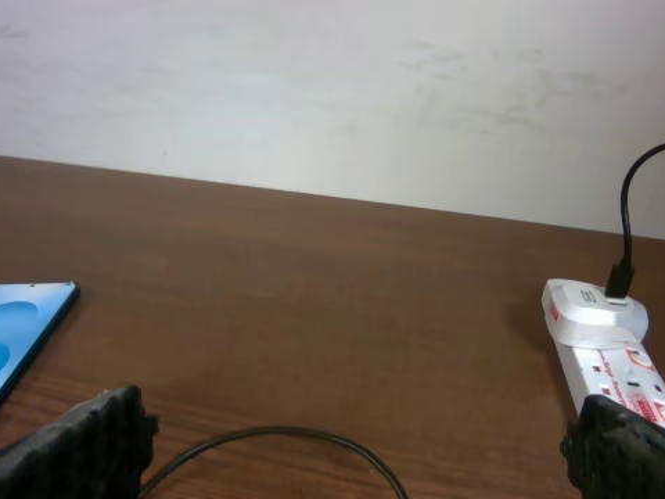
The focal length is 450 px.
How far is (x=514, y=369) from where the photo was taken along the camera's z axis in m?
0.35

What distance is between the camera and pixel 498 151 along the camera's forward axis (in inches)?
22.31

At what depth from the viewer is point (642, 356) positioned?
332 millimetres

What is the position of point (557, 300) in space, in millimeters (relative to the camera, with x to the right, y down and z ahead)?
(182, 41, 351)

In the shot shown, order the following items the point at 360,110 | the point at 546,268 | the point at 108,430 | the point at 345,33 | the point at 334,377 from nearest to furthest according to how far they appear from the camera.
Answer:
the point at 108,430 < the point at 334,377 < the point at 546,268 < the point at 345,33 < the point at 360,110

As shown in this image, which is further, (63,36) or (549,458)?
(63,36)

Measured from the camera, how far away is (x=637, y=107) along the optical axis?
51.0cm

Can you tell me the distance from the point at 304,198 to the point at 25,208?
1.098ft

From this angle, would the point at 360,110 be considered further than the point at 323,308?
Yes

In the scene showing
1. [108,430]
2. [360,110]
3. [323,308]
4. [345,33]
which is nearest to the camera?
[108,430]

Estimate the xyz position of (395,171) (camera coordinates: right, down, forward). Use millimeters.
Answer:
(86, -106, 604)

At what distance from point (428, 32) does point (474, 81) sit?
7.9cm

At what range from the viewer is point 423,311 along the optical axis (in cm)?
41.6

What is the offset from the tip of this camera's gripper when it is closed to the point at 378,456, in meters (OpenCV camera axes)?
(0.023, 0.096, 0.186)

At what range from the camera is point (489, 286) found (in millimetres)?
459

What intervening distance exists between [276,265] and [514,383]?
10.10 inches

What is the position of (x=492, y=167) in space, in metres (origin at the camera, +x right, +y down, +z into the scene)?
(0.211, -0.108, 0.577)

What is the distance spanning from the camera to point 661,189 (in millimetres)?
550

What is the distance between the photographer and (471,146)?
0.57 metres

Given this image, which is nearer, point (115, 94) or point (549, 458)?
point (549, 458)

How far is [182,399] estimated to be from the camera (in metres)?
0.32

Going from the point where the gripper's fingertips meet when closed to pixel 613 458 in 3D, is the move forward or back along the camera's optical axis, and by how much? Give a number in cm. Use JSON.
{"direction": "back", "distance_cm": 1.7}

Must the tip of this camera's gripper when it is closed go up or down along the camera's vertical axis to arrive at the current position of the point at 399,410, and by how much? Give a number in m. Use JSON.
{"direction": "down", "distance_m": 0.079}

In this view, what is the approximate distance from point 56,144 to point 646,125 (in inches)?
31.46

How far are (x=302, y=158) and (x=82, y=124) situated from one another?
12.48 inches

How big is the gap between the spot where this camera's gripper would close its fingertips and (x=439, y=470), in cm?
21.5

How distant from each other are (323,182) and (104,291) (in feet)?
1.03
